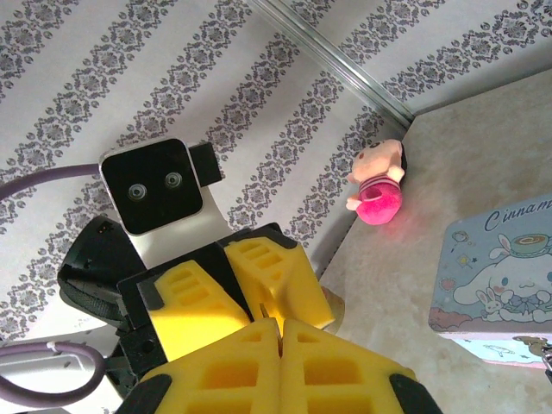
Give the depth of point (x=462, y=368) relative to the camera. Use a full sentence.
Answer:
The estimated depth of point (x=462, y=368) from the camera is 35.0 centimeters.
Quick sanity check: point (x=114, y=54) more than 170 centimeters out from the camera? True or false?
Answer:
false
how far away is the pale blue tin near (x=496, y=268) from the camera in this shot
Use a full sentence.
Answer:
In camera coordinates, the pale blue tin near (x=496, y=268) has a depth of 29.5 centimeters.
